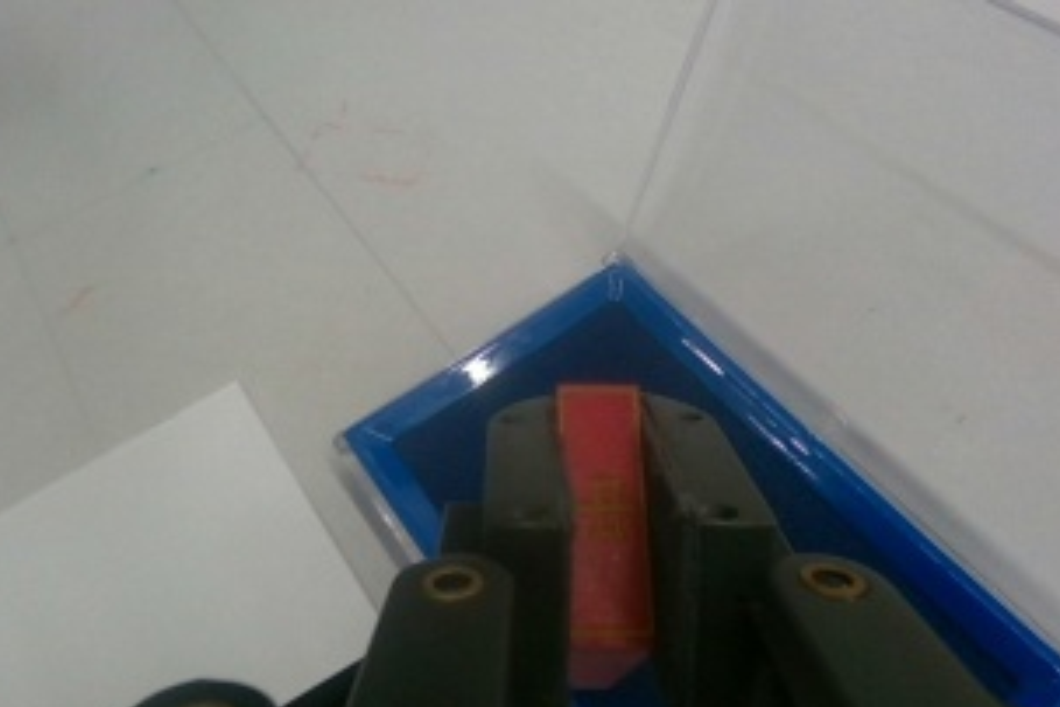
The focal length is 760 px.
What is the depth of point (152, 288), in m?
0.229
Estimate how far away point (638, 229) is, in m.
0.221
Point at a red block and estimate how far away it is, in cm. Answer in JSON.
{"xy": [596, 411], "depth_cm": 10.6}
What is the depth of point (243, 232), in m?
0.237
